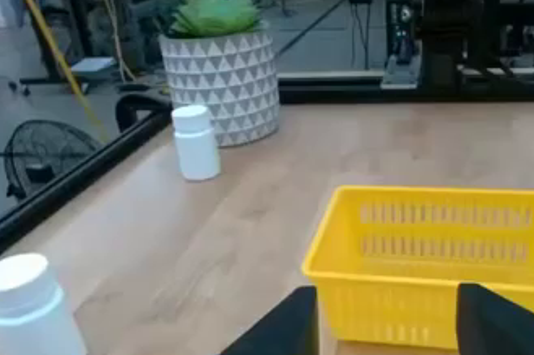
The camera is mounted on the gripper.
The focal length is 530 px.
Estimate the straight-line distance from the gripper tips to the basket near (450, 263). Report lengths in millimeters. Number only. 272
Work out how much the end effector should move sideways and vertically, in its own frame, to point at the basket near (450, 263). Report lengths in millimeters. right 70, then down 107
